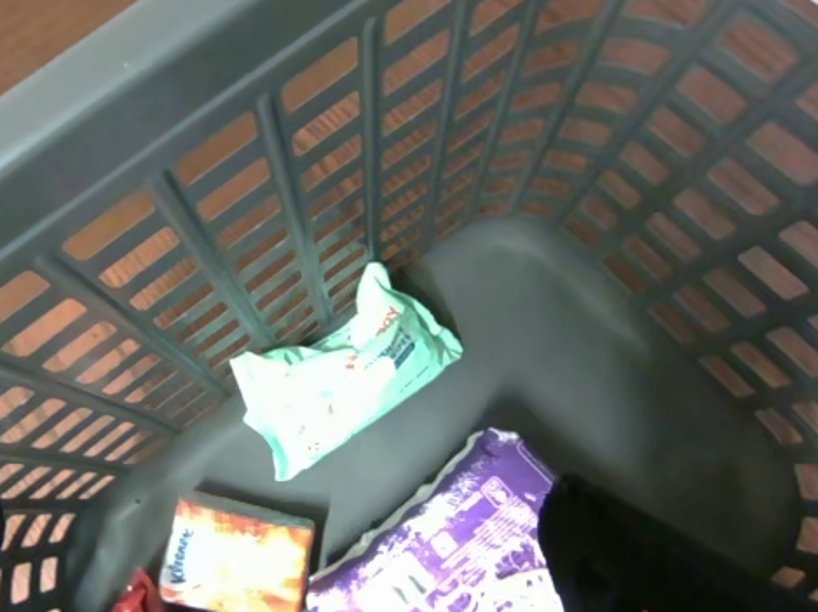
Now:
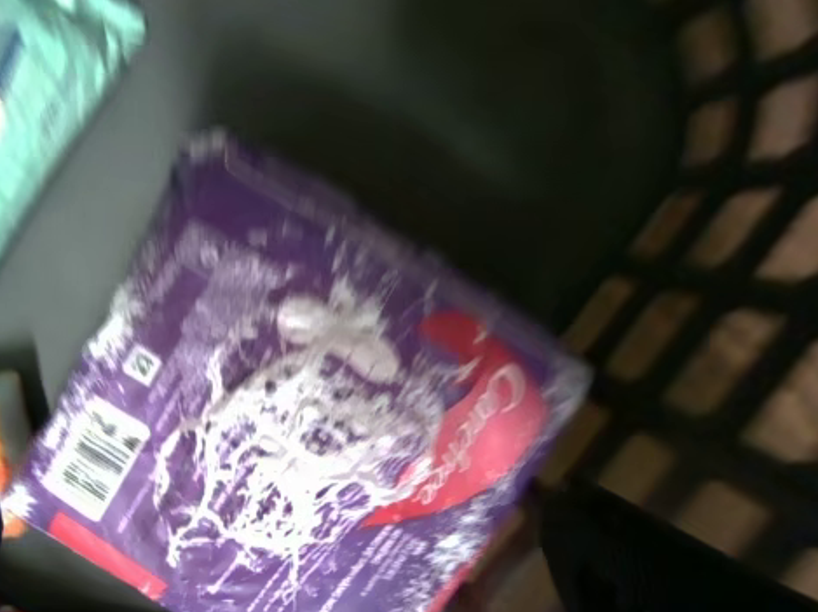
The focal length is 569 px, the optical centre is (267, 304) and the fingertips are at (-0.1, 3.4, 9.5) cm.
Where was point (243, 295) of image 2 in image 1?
[515, 525]
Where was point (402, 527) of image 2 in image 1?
out of view
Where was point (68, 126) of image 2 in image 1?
[410, 392]
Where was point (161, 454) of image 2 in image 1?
[440, 602]
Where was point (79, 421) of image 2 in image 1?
[393, 564]
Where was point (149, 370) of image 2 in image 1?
[447, 549]
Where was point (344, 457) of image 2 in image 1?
out of view
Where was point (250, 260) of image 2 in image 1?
[524, 507]
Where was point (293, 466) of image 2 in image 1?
out of view
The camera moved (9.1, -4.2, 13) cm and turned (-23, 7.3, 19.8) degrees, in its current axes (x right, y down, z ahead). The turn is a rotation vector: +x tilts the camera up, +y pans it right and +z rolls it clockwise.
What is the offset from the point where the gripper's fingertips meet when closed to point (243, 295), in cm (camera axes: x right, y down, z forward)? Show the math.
Same point in image 1: (515, 525)
Lens distortion: small
Without the rotation = (515, 525) rotated by (23, -7.3, -19.8) degrees = (442, 211)
Disparity in x = 442 - 243 = 199 px
Pixels from centre = 442 - 267 = 175 px
Depth = (focal length * move right - pixels from centre * move ahead) / disparity = (569 * 9.1 - 175 * 13) / 199 = (5177.9 - 2275) / 199 = 2902.9 / 199 = 14.6 cm
Right of the camera = (x - centre x) * depth / focal length = (243 - 267) * 14.6 / 569 = -0.6 cm
Down from the camera = (y - centre y) * depth / focal length = (295 - 304) * 14.6 / 569 = -0.2 cm
Offset = (right, down, depth) - fingertips = (-0.6, -0.2, 14.6) - (-0.1, 3.4, 9.5) = (-0.5, -3.6, 5.1) cm
Is that point where the fingertips would close? no
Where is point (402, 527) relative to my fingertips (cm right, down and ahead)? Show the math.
Same point in image 1: out of view, so can't triangulate
Depth by eye ~ 15.0 cm
Right of the camera = (x - centre x) * depth / focal length = (402 - 267) * 15.0 / 569 = 3.6 cm
Down from the camera = (y - centre y) * depth / focal length = (527 - 304) * 15.0 / 569 = 5.9 cm
Offset = (right, down, depth) - fingertips = (3.6, 5.9, 15.0) - (-0.1, 3.4, 9.5) = (3.7, 2.5, 5.5) cm
Is that point where the fingertips would close? no
